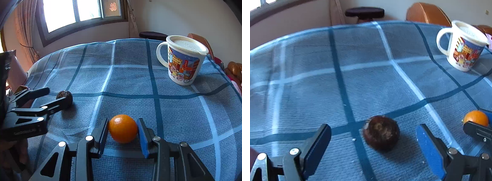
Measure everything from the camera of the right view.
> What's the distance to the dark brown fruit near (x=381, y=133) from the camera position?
I'd say 11.8 centimeters.
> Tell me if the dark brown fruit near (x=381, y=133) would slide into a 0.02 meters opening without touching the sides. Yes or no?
No.
